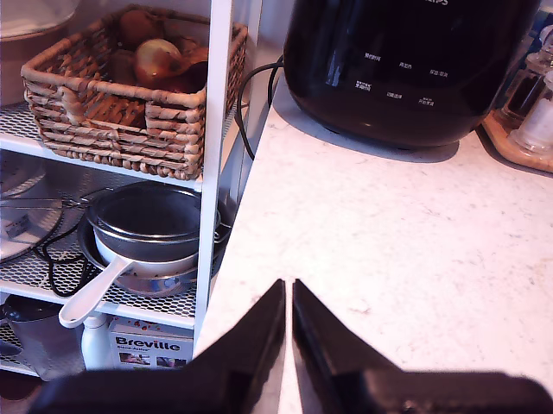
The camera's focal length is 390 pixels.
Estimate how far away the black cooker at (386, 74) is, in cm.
37.9
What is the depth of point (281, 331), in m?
0.107
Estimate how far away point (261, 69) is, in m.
0.600
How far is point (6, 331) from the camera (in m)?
0.838
